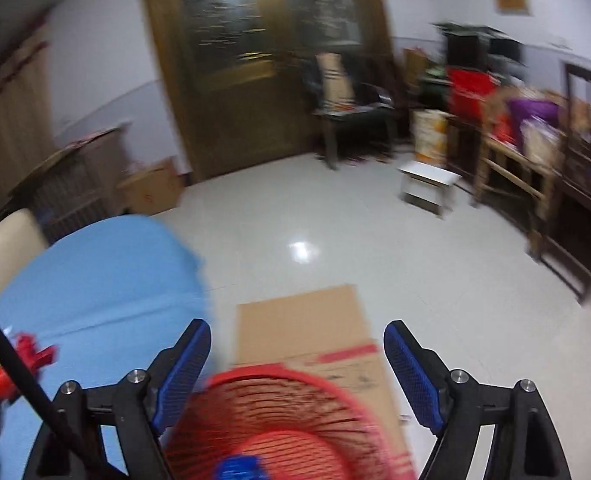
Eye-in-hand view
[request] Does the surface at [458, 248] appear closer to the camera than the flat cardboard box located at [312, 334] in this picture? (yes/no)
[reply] no
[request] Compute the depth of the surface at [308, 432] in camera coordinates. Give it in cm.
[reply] 25.0 centimeters or so.
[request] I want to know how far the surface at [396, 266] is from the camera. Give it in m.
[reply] Approximately 1.122 meters.
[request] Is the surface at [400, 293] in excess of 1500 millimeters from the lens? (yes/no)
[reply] no
